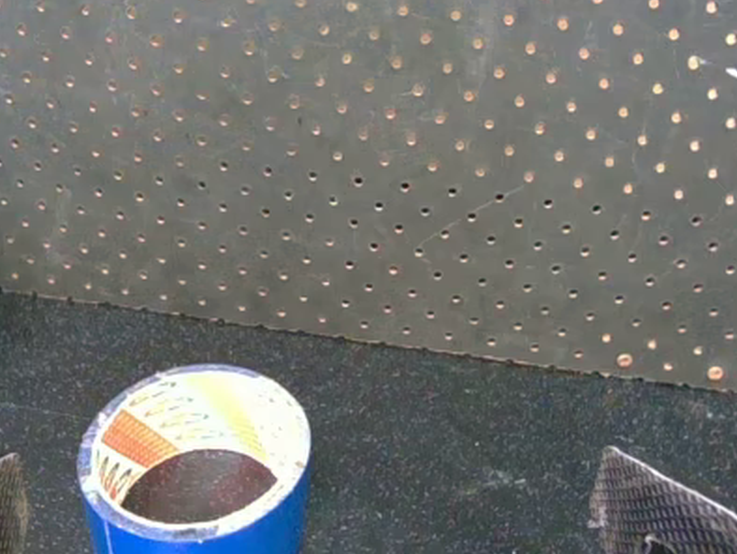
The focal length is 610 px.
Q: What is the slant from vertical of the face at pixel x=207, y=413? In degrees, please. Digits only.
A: 4
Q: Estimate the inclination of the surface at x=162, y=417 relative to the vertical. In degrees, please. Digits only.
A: 1
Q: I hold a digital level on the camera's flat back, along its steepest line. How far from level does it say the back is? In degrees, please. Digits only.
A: 60
